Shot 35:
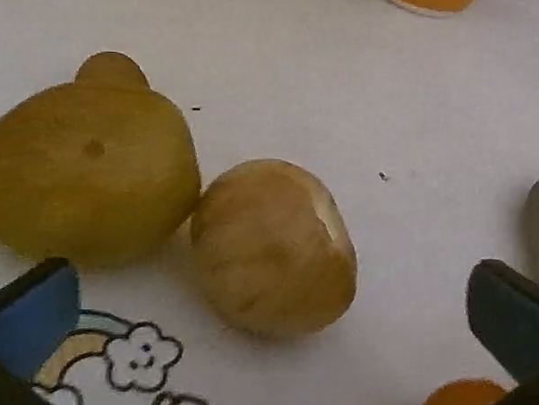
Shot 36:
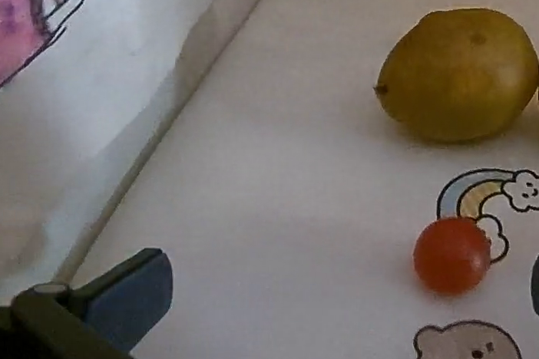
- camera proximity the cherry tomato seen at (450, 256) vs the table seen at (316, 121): the cherry tomato
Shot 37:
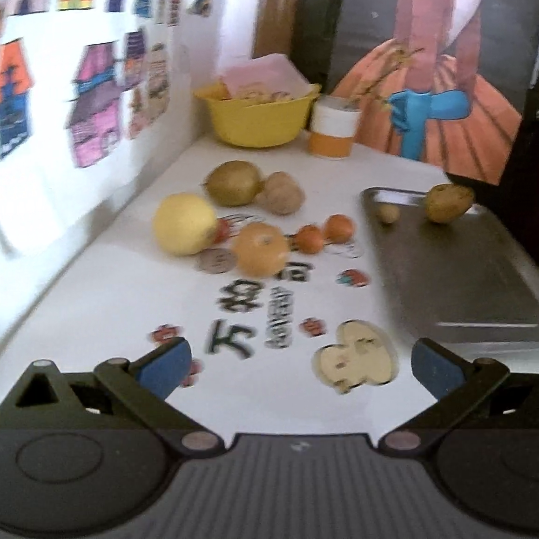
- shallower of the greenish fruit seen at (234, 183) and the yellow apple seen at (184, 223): the yellow apple
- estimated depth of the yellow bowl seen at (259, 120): 20.5 inches
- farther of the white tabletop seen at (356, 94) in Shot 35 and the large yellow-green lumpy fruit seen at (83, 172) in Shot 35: the white tabletop
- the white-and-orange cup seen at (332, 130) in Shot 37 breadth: 3.3 inches
